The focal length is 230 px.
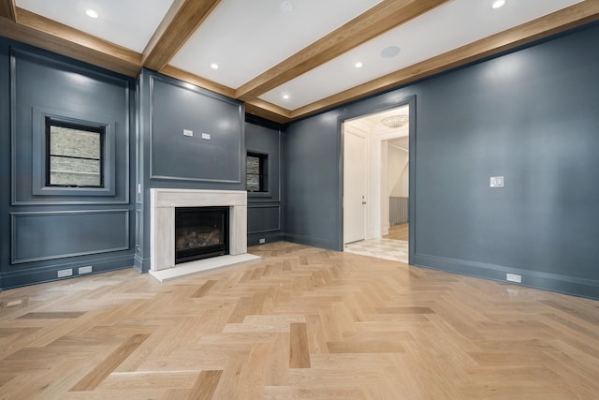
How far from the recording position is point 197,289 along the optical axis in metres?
2.56

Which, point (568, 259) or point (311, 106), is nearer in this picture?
point (568, 259)

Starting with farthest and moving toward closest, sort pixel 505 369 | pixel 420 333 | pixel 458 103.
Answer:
pixel 458 103 → pixel 420 333 → pixel 505 369

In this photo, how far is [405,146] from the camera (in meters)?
7.73

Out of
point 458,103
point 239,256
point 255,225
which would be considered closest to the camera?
point 458,103

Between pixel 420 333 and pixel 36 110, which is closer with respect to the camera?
pixel 420 333

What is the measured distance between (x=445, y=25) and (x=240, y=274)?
377 cm

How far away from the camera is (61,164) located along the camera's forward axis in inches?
116

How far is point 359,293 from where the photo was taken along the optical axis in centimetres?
246

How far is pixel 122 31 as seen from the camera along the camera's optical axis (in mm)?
2650

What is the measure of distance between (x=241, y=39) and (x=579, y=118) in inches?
149

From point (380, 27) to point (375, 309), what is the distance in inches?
109

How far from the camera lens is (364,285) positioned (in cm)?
269

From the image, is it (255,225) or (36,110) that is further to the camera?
(255,225)

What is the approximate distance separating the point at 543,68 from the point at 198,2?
366 cm

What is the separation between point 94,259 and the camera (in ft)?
10.1

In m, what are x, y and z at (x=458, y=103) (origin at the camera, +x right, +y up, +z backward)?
(2.15, 1.30, -3.12)

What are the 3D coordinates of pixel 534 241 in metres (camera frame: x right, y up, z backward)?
(2.66, -0.47, -2.61)

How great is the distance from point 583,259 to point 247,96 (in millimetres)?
4807

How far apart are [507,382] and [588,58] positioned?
324 centimetres

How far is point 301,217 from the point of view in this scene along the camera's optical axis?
16.8 ft

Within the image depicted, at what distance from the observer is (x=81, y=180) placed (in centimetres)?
308

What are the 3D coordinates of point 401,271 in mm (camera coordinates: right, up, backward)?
(1423, -987, -3203)
